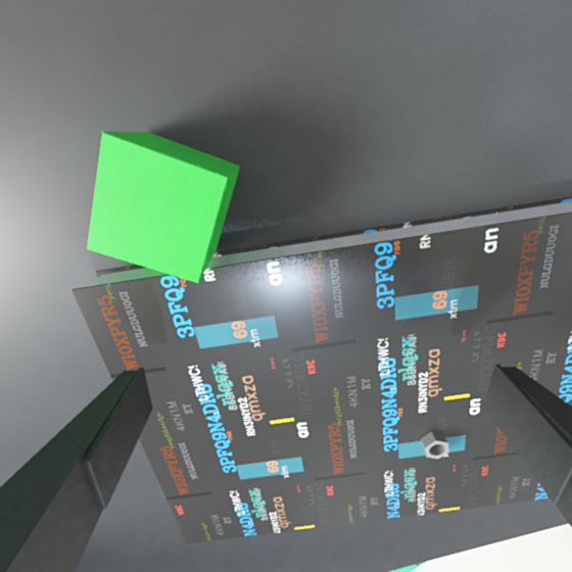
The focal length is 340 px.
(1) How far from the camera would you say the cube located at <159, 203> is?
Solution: Maybe 91 millimeters.
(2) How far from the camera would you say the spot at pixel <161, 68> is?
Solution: Maybe 106 millimeters.
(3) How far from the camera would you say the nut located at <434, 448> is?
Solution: Maybe 149 millimeters.
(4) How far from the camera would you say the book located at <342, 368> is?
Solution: Maybe 132 millimeters.
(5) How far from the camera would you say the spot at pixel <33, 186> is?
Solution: Maybe 119 millimeters.
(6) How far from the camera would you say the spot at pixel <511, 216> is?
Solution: Maybe 121 millimeters.
